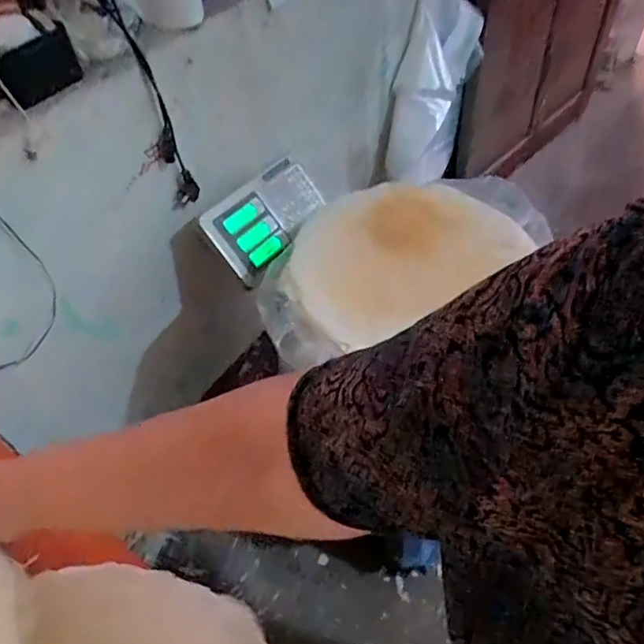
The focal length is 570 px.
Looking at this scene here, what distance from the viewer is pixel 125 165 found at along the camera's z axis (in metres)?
0.764

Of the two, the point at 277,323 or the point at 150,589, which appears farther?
the point at 277,323

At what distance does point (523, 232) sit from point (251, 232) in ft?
1.410

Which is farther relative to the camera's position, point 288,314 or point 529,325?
point 288,314

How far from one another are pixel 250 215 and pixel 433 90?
487 millimetres

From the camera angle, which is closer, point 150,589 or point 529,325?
point 529,325

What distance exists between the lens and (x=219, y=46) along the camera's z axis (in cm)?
77.4

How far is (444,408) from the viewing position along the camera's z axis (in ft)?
0.743

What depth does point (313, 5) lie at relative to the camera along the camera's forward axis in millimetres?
831

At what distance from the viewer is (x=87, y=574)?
1.686 feet

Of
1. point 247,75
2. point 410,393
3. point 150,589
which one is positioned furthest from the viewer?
point 247,75

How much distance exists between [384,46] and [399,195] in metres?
0.318

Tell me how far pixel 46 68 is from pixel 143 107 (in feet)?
0.449

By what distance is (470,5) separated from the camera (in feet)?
3.270

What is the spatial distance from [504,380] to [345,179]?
1.019 meters

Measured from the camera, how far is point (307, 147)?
1.076 metres

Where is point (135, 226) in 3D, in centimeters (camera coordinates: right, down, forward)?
(-28.4, -14.5, 86.0)

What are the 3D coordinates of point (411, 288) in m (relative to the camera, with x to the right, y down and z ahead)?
(0.129, -0.048, 0.812)

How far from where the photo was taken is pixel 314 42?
35.83 inches

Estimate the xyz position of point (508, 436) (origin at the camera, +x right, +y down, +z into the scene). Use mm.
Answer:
(68, 42, 209)

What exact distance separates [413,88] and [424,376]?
1013 millimetres

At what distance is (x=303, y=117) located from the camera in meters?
1.012

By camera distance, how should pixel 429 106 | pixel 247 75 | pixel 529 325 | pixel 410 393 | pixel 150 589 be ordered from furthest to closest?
pixel 429 106 → pixel 247 75 → pixel 150 589 → pixel 410 393 → pixel 529 325
